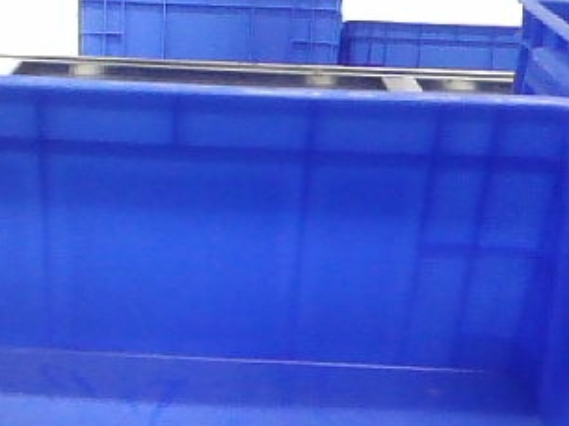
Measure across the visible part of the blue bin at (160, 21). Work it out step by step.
Physical size ≈ 42.3 cm
Edge pixels: (81, 17), (341, 28)
Size in the image = sqrt((341 - 81)^2 + (28 - 17)^2) = 260 px
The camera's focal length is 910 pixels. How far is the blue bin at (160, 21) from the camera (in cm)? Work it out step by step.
Depth = focal length * physical size / size in the image = 910 * 42.3 / 260 = 148.1 cm
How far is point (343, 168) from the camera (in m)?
0.477
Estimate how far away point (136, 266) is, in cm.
50.4
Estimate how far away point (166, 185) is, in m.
0.482
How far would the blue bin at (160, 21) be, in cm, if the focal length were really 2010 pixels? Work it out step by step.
Depth = focal length * physical size / size in the image = 2010 * 42.3 / 260 = 327.0 cm
